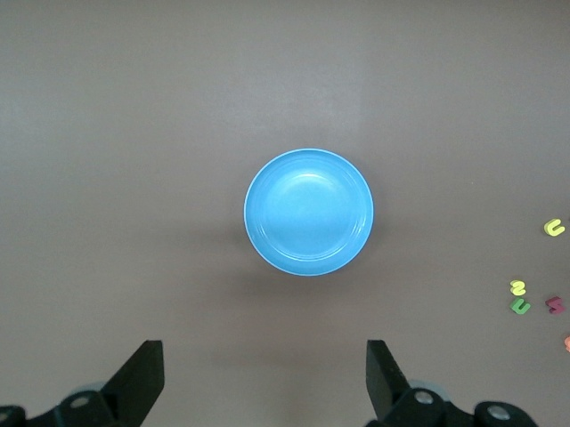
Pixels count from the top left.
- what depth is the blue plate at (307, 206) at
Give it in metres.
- 0.541 metres
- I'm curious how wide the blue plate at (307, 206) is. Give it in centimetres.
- 19.5 centimetres
